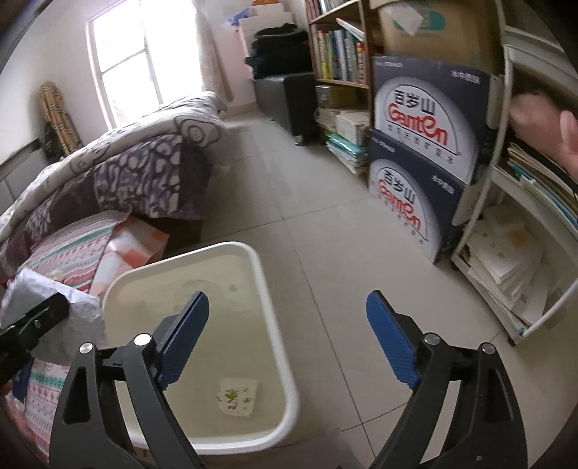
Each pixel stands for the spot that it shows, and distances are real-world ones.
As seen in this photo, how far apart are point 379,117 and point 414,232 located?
344mm

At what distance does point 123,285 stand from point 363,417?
45.0 cm

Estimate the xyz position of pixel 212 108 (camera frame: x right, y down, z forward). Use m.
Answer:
(-0.317, -0.533, 0.781)

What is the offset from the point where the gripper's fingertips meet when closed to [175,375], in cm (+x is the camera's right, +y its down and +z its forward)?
(-4.4, 1.6, -6.5)

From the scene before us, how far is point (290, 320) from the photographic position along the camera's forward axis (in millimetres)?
460

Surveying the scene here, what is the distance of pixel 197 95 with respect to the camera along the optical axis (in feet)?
3.348

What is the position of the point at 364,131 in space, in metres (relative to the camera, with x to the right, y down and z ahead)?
(0.249, -0.347, 0.649)

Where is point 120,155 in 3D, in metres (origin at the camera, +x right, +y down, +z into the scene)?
(-0.447, -0.214, 0.438)

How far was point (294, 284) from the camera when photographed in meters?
0.527

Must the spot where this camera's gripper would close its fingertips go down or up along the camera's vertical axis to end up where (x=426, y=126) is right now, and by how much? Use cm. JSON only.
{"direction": "up", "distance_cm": 28.3}

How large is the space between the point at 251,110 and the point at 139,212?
2.154 m

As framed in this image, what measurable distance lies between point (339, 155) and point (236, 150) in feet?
2.304

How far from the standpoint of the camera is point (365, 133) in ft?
2.144

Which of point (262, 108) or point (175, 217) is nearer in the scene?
point (175, 217)

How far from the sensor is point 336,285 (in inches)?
19.98

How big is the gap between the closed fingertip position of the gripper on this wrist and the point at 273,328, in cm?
6.4

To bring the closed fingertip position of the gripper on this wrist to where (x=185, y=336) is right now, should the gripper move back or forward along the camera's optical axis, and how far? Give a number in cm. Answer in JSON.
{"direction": "back", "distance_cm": 4.8}

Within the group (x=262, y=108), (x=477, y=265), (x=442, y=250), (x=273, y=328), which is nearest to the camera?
(x=273, y=328)

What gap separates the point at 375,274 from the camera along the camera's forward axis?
510mm

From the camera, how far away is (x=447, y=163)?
0.367m

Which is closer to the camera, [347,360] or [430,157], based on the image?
[347,360]

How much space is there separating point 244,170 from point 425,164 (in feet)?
2.647

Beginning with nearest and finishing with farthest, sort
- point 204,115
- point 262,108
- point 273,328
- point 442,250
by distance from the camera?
point 273,328 < point 442,250 < point 204,115 < point 262,108

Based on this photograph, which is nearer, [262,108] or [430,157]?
[430,157]

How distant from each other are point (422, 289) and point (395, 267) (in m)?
0.093

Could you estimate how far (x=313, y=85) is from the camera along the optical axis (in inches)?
35.23

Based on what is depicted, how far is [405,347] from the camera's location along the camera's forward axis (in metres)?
0.067
